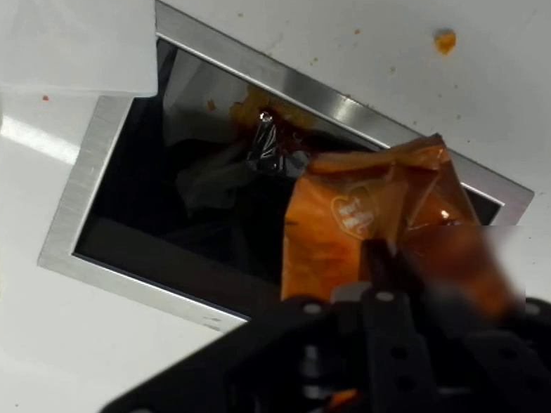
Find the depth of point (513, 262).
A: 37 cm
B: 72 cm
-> A
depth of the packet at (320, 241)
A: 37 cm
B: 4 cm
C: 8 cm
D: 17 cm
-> D
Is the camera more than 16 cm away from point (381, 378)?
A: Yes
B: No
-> B
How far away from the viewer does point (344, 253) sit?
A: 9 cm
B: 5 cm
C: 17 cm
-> C
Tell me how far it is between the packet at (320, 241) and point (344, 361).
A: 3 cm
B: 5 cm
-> B
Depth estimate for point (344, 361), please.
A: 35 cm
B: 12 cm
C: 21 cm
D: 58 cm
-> B
